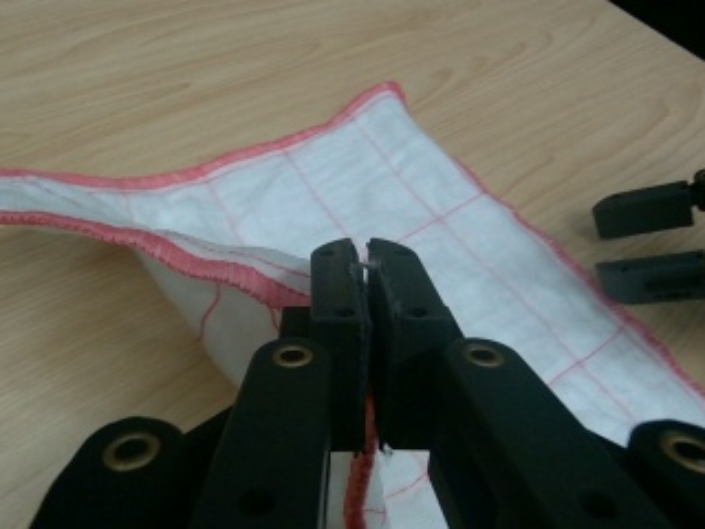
(1) How far would I have to move to get from point (258, 179) to the cloth at (421, 188) in a straight line? Measure in cm. Number only.
Solution: 8.5
(2) Calculate the distance from point (142, 93) to point (534, 245). Measure in cm. Number only.
Solution: 23.2
(3) nearer the camera? the cloth at (421, 188) or point (657, 258)
Solution: point (657, 258)
(4) What's the depth to point (230, 239)? Measure in cm. Number only.
Solution: 22.2
